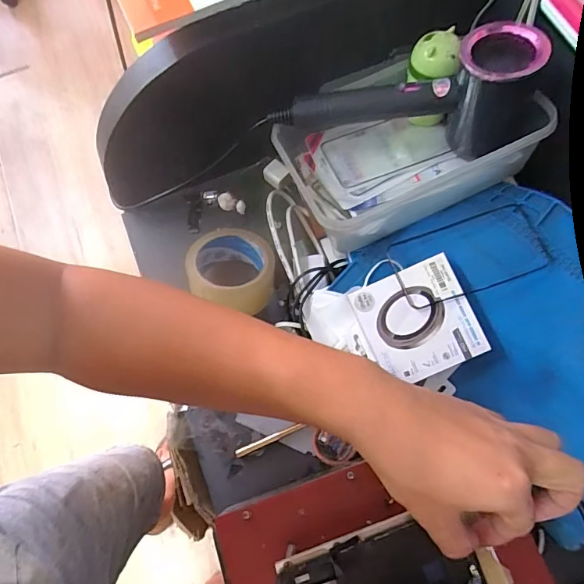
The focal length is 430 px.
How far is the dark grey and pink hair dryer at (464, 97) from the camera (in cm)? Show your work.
Endpoints: (298, 129), (543, 32)
Actual size ≈ 26.6 cm
Size in the image = √((543 − 298)² + (129 − 32)²) = 264 px
Distance from the camera = focal length × actual size ÷ size in the image = 430 × 26.6 ÷ 264 = 43.3 cm
